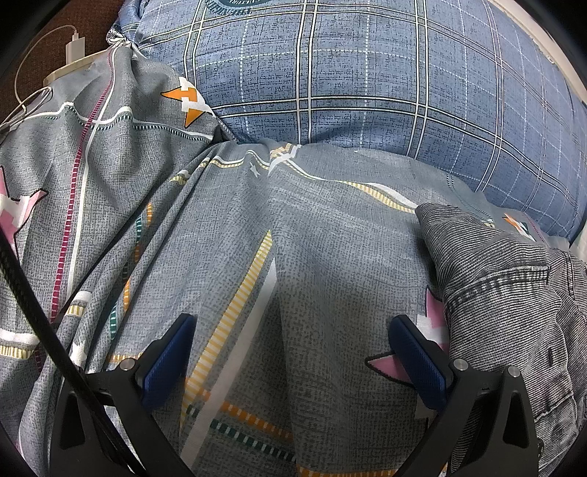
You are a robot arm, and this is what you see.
Please determine how far apart point (335, 176) and point (178, 199) are. Give it in metres.
0.149 m
Give the depth of point (178, 199) relative to the camera. Give it in metres.
0.171 m
What's the distance to point (126, 302) from the camera position? Give it in metres.
0.107 m
I need to know which is nearer the camera, point (244, 93) or point (232, 379).
point (232, 379)
